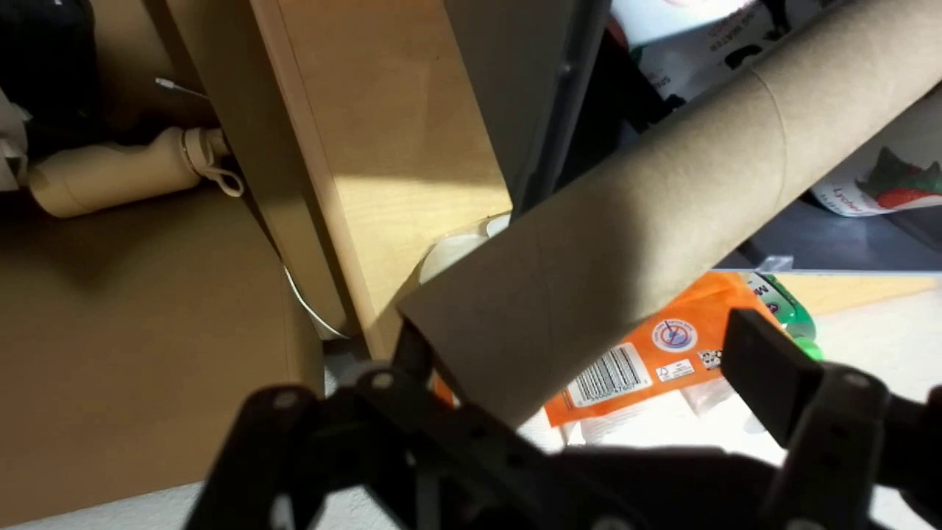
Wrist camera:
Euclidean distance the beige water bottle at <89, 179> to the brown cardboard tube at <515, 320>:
0.837 meters
